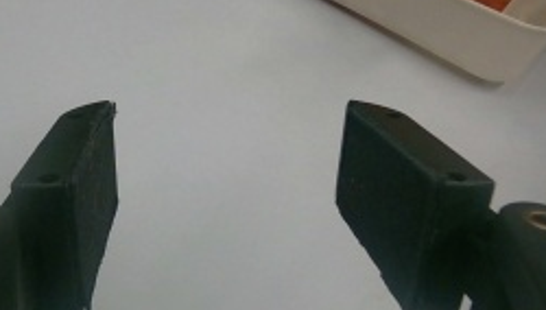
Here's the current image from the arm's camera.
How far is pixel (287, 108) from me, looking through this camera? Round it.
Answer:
Approximately 30 cm.
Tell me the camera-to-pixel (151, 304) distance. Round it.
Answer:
Approximately 19 cm.
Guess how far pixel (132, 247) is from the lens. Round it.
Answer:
Approximately 21 cm.
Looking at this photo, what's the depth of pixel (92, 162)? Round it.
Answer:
Approximately 9 cm.
